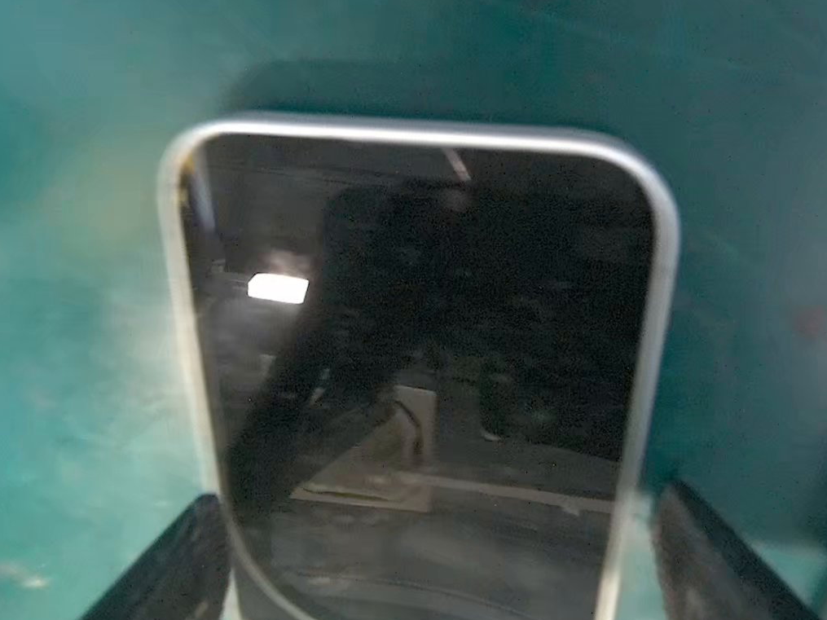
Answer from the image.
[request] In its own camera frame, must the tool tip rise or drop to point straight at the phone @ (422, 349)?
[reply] up
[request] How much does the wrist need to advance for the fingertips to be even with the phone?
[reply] ~0.8 centimeters
